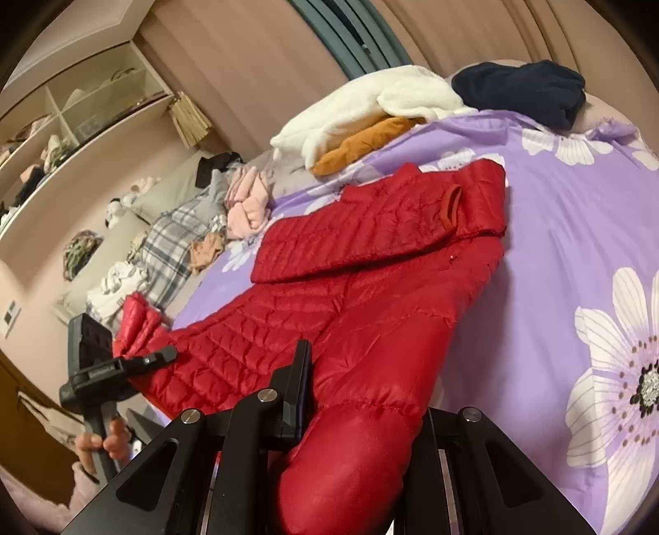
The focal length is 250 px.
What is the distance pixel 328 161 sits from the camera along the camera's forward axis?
0.613m

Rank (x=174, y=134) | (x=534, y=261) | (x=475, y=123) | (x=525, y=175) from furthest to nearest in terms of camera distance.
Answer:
(x=174, y=134) > (x=475, y=123) > (x=525, y=175) > (x=534, y=261)

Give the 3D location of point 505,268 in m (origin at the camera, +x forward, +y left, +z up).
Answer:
(0.231, -0.195, 0.013)

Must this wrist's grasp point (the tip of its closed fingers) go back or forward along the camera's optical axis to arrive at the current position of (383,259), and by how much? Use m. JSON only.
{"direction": "forward", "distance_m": 0.173}

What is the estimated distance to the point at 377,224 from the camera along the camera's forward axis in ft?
1.111

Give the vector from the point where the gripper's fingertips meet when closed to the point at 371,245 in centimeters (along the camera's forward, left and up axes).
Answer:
(18.9, -5.4, 8.2)

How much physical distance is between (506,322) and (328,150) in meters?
0.605

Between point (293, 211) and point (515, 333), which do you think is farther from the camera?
point (293, 211)

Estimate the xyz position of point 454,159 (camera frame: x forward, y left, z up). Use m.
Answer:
(0.453, -0.272, 0.263)

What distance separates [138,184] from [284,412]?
180.1cm

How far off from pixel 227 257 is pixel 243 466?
859 millimetres

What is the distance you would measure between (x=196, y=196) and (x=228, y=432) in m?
1.509

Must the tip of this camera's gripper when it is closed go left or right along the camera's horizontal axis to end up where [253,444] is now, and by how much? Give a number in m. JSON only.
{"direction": "left", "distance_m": 0.022}

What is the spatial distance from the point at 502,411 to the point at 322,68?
154.3cm

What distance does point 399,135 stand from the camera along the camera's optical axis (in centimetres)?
51.3

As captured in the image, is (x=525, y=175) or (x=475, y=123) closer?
(x=525, y=175)

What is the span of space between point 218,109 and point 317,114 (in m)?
1.284

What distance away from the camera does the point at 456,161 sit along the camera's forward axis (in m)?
0.442

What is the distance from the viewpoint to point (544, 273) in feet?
0.636

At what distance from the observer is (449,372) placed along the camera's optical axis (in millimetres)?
201

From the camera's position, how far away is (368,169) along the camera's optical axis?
580 mm

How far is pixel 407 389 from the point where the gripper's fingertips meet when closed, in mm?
68

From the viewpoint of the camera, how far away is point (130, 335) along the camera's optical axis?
1.959ft

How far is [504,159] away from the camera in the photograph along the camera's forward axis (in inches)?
14.02

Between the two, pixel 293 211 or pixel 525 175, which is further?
pixel 293 211

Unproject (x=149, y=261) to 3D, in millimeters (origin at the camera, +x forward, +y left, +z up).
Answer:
(908, 785, 84)

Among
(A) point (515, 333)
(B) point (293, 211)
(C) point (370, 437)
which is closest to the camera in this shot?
(C) point (370, 437)
